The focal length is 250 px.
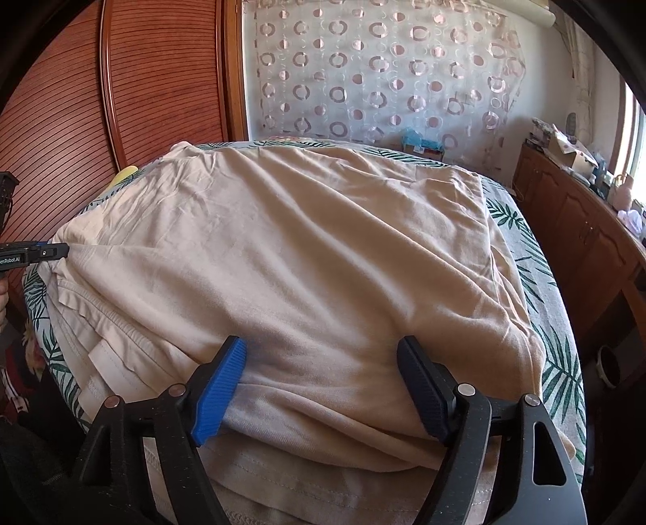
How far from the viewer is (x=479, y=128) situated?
1387 mm

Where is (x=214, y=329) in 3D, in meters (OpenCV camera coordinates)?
(-0.057, 0.028, 0.124)

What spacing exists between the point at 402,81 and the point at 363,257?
2.023 metres

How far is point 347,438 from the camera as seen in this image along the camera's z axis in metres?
0.088

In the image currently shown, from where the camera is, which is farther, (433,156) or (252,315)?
(433,156)

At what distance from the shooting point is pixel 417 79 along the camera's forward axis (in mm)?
1353

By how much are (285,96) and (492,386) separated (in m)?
2.359

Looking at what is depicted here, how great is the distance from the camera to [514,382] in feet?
0.264

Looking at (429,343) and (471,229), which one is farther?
(471,229)

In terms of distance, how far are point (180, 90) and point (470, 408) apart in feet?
4.375

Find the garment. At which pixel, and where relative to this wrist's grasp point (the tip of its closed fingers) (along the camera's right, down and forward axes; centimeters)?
(303,242), offset (-1.4, -6.0, 4.7)

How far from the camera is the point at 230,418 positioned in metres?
0.089

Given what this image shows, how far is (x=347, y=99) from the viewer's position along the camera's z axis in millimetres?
1643

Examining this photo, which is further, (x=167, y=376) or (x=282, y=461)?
(x=167, y=376)

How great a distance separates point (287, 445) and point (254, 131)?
254.8 centimetres

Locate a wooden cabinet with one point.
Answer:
(565, 226)

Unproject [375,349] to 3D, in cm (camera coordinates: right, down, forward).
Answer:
(2.7, 3.6, 11.9)

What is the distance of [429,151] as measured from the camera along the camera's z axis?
1.540 metres

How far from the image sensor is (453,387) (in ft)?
0.239
